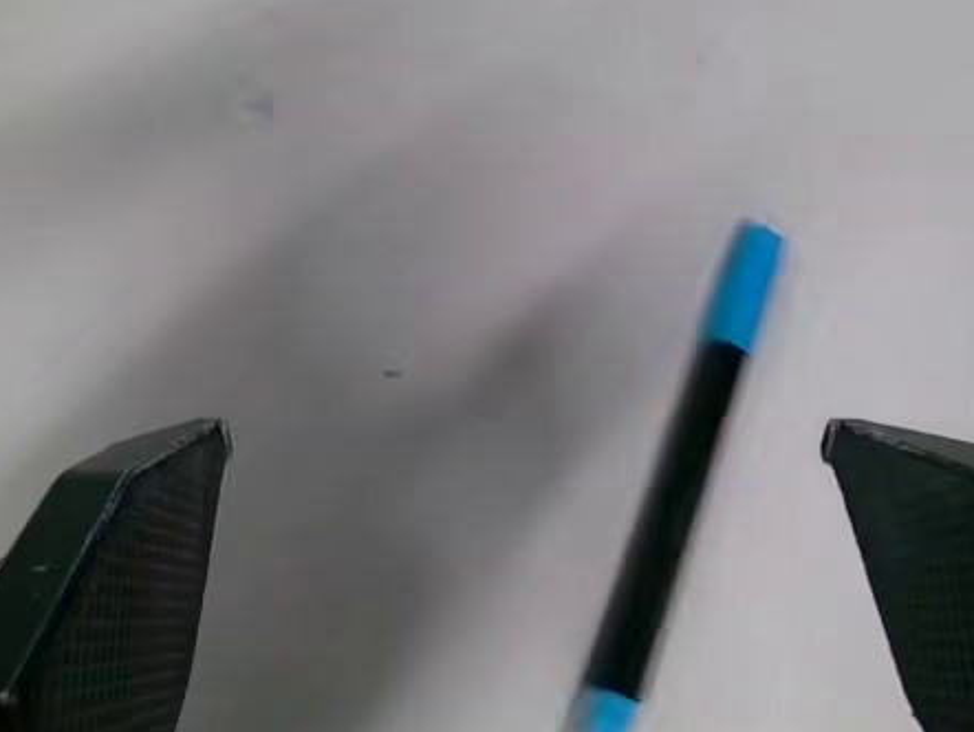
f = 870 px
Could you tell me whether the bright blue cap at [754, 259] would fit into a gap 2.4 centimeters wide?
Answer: Yes
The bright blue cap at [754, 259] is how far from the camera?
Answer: 223 millimeters
